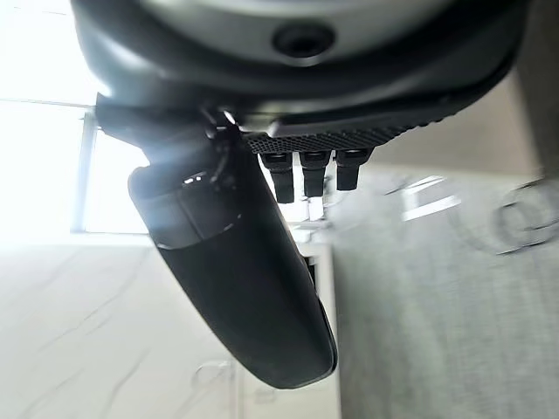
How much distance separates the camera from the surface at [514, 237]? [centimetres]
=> ~76.3 centimetres.
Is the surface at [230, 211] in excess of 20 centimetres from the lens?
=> No.
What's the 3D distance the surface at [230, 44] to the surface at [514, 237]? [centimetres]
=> ~100.2 centimetres.
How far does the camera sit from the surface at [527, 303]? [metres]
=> ~0.722 metres.
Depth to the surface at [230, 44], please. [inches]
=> ~1.8 inches.
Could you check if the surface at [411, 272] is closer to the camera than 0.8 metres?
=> No.
